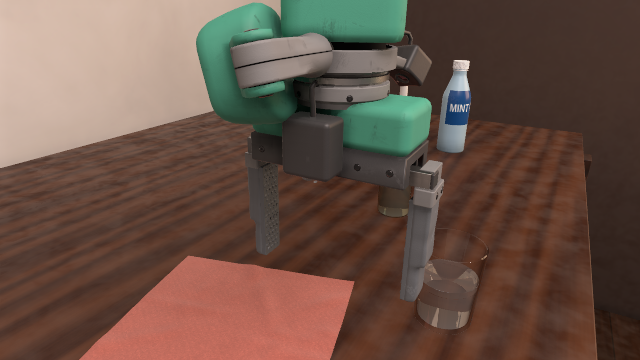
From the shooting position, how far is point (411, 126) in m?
0.242

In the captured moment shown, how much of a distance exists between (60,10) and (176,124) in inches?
15.67

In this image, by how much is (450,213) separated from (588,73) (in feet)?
3.490

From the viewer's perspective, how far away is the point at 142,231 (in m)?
0.674

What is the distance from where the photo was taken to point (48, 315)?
488 mm

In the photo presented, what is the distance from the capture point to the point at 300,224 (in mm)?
705

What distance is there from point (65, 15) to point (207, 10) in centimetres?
51.2

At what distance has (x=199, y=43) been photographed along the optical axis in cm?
22.5

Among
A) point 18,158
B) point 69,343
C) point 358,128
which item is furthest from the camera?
point 18,158

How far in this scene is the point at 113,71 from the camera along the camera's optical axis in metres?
1.223

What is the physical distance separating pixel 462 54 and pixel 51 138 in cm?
138.2

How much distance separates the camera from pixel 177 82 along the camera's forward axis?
1435 millimetres

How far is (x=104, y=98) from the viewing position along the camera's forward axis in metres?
1.214

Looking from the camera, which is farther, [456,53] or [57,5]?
[456,53]

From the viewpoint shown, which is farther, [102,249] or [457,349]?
[102,249]

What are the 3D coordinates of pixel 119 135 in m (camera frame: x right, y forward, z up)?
(-0.594, 1.280, 0.132)

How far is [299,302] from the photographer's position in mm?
517

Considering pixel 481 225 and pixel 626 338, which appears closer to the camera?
pixel 481 225

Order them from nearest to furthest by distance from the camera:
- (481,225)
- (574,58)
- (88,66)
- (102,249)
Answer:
(102,249) < (481,225) < (88,66) < (574,58)

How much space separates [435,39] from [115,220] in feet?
4.502

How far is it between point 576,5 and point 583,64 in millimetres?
193

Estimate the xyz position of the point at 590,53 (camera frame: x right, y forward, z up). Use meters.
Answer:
(0.900, 1.438, 0.421)

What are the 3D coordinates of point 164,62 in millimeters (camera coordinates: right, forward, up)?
(-494, 1373, 373)
